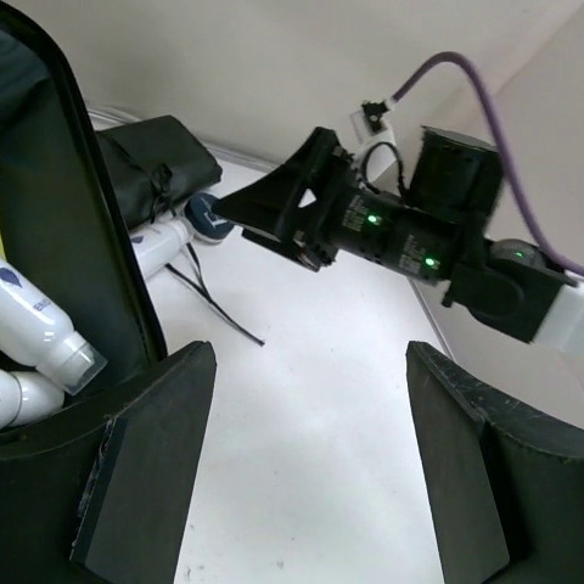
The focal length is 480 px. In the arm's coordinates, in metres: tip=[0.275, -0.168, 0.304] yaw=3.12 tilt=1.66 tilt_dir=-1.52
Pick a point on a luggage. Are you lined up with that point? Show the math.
Luggage: at (95, 243)
Going straight down, the gripper lands at: (38, 574)
Error right in the image ≈ -0.067 m (measured parallel to the ground, though from here the point appears right of the landing spot)
Error up in the image ≈ 0.186 m
Image right, in the arm's axes = (cos(yaw), sin(yaw)) = (cos(3.12), sin(3.12)) = (-1.000, 0.022)
Image up, in the arm's axes = (-sin(yaw), cos(yaw)) = (-0.022, -1.000)
Move = error right × image right + error up × image up = -0.067 × (-1.000, 0.022) + 0.186 × (-0.022, -1.000) = (0.063, -0.187) m
Goal = tip + move = (0.275, -0.168) + (0.063, -0.187) = (0.338, -0.355) m
Length of the move = √(0.063² + (-0.187)²) = 0.197 m
Lined up (within 0.02 m)? 0.197 ≥ 0.02, so no
